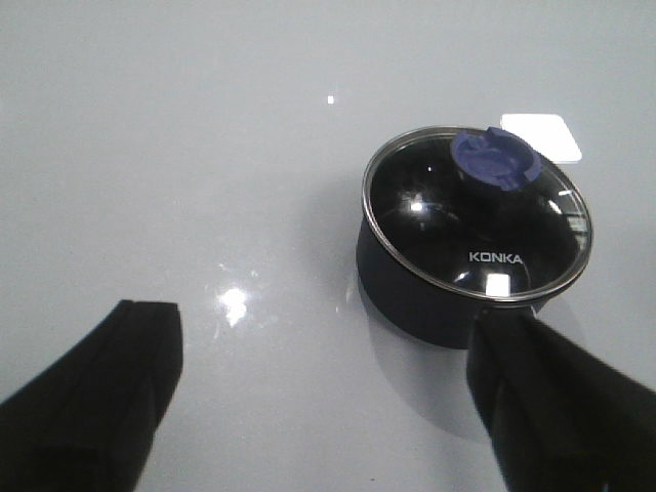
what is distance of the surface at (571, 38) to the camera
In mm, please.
716 millimetres.
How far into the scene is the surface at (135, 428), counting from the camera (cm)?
8.3 centimetres.
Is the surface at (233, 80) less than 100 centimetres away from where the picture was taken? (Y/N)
Y.
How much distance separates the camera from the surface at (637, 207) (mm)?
516 millimetres.
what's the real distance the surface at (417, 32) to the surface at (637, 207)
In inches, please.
14.1 inches.
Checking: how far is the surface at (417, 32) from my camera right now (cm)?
69.3 centimetres.
